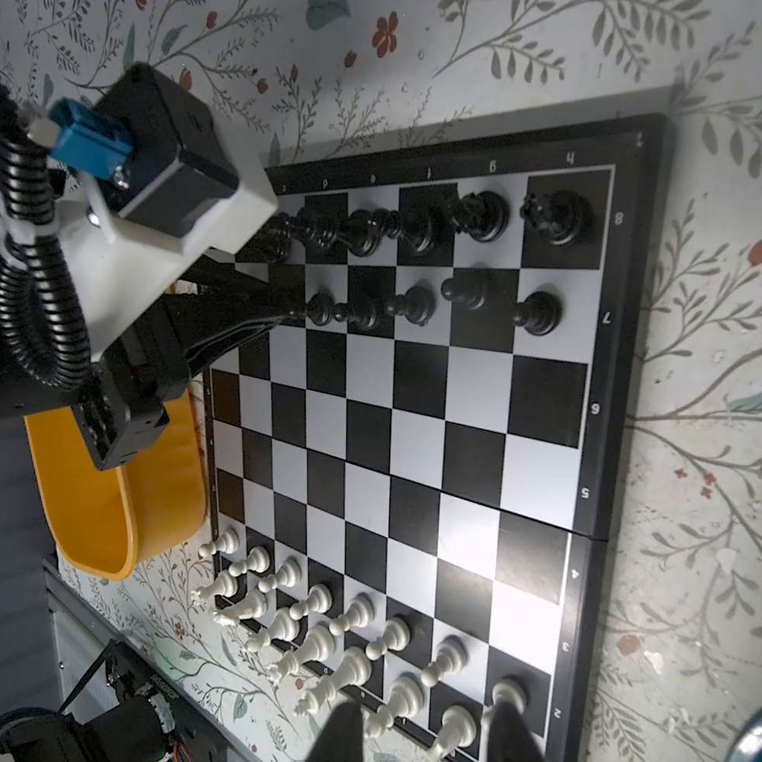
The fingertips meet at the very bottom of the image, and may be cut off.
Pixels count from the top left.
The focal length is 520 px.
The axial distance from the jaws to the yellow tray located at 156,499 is 25 centimetres.
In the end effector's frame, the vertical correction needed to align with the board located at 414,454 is 4 centimetres down.
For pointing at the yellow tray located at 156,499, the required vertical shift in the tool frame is down.
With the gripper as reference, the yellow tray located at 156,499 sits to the left.
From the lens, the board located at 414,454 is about 25 centimetres away.
